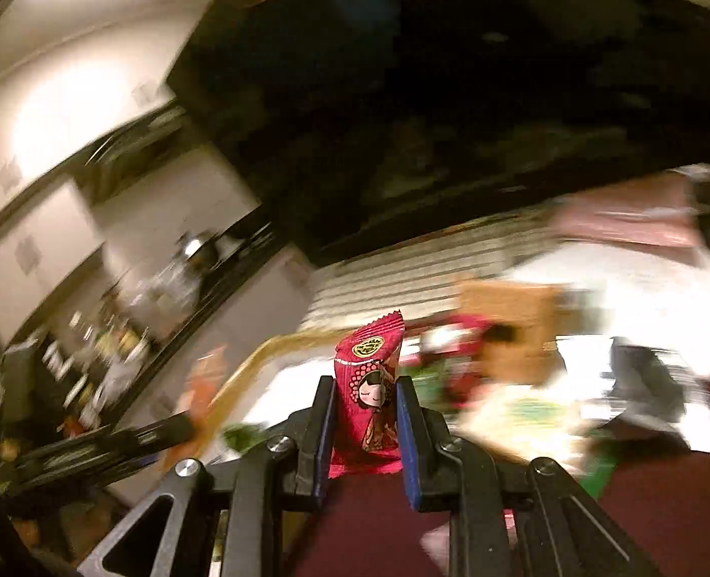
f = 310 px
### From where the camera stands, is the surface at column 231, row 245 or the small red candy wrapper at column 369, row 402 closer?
small red candy wrapper at column 369, row 402

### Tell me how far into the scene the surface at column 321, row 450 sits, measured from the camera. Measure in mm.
77

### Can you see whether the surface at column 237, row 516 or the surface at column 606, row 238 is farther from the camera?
surface at column 606, row 238

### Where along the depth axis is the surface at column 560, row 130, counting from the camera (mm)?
232

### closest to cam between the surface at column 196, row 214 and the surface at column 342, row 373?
surface at column 342, row 373

